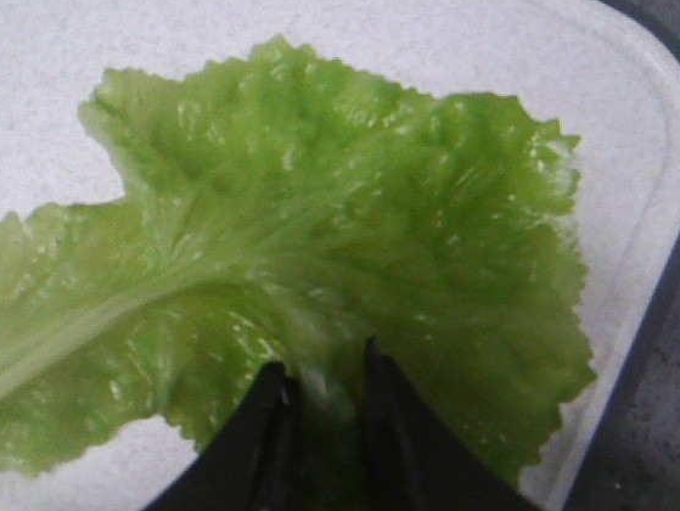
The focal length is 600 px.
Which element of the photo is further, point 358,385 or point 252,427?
point 358,385

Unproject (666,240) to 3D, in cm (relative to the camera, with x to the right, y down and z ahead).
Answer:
(8.1, -0.4, 15.3)

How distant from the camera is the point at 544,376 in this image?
132 mm

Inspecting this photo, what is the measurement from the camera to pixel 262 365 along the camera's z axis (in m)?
0.12

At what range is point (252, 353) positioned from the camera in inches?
4.77

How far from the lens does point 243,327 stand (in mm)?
122

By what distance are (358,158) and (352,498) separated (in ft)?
0.24

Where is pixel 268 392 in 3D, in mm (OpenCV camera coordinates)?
(-12, 22, 98)

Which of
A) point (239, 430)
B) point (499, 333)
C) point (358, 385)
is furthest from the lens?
point (499, 333)

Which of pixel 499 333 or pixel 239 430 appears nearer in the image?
pixel 239 430

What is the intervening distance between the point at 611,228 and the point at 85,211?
127 mm

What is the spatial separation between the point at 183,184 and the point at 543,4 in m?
0.11

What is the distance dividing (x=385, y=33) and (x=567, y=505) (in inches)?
4.82

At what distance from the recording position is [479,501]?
69mm

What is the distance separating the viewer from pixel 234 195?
132mm

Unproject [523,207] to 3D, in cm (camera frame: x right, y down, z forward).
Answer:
(4.2, -1.1, 14.1)

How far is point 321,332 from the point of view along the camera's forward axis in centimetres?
11.6

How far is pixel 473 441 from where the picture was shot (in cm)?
12.5

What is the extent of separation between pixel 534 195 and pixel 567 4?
0.201 feet

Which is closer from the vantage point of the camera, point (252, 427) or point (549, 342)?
point (252, 427)

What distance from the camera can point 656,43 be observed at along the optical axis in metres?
0.17

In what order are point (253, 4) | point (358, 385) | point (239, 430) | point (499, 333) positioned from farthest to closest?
point (253, 4) → point (499, 333) → point (358, 385) → point (239, 430)

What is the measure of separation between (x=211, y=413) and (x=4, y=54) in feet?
0.34
